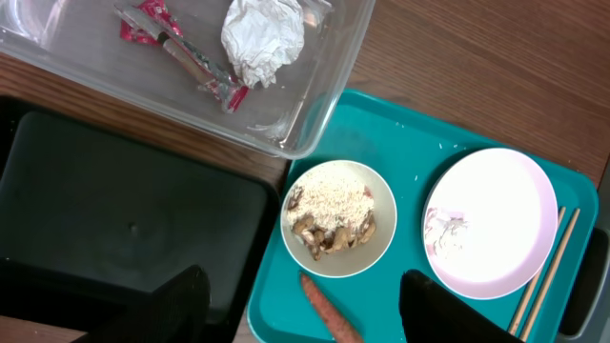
### In the camera on the hand, the white tissue is how much up or down from the gripper center line? Don't use digits.
Sixty-five millimetres up.

### The teal serving tray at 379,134 or the bowl at 494,191: which one is nearer the fingertips?
The teal serving tray.

### Q: lateral offset of the white tissue from the end effector's fingertips. Don't use digits.
Forty millimetres to the left.

### How much approach distance remains between the fingertips and the white tissue? Don't use digits.
Two hundred forty millimetres.

